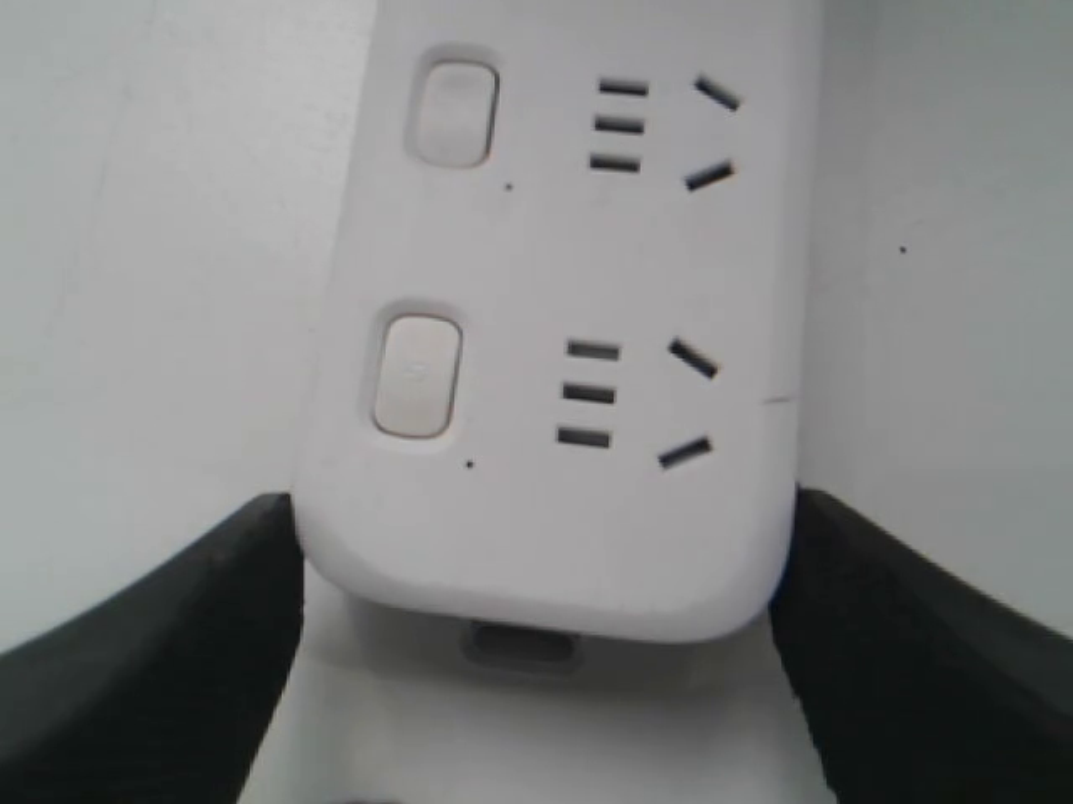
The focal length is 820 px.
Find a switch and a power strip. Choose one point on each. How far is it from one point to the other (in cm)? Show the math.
Switch: pixel (419, 367), depth ≈ 11.2 cm
Power strip: pixel (554, 439), depth ≈ 10.9 cm
Difference across the image ≈ 2.1 cm
Depth difference = 11.2 - 10.9 = 0.3 cm
Distance = sqrt(difference across the image^2 + depth difference^2) = sqrt(2.1^2 + 0.3^2) = 2.1 cm
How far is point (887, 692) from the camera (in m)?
0.092
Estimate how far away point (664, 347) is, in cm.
11.2
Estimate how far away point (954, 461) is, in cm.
14.5
